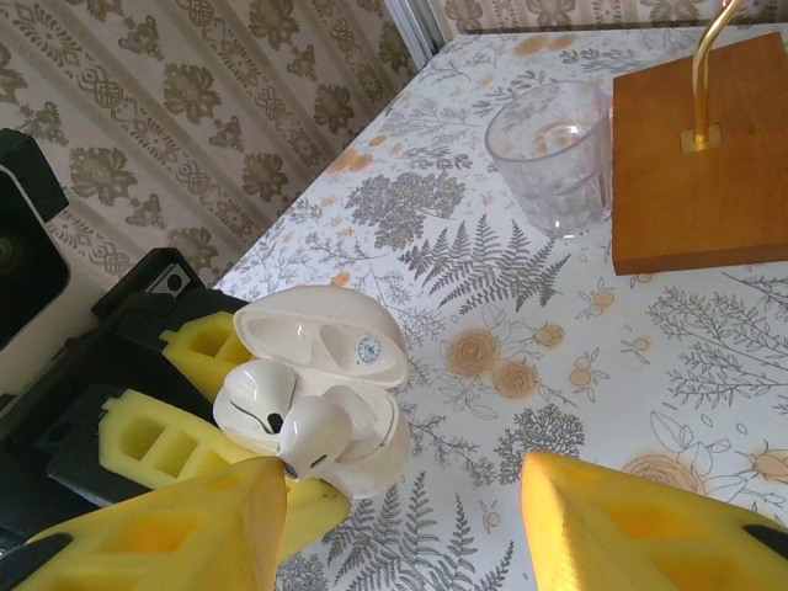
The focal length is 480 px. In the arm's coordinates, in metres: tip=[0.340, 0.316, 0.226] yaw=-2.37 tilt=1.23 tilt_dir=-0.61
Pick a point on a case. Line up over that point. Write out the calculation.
Case: at (376, 431)
Where the gripper would land: below the image
Gap right in the image ~ -0.007 m
Gap up in the image ~ 0.013 m
Image right, in the arm's axes = (cos(yaw), sin(yaw)) = (cos(-2.37), sin(-2.37)) = (-0.717, -0.697)
Image up, in the arm's axes = (-sin(yaw), cos(yaw)) = (0.697, -0.717)
Move = gap right * image right + gap up * image up = -0.007 * (-0.717, -0.697) + 0.013 * (0.697, -0.717) = (0.014, -0.004) m
Goal = tip + move = (0.340, 0.316) + (0.014, -0.004) = (0.354, 0.312) m
Length of the move = sqrt(0.014**2 + (-0.004)**2) = 0.015 m
Lined up to begin with (within 0.02 m)? 0.015 < 0.02, so yes
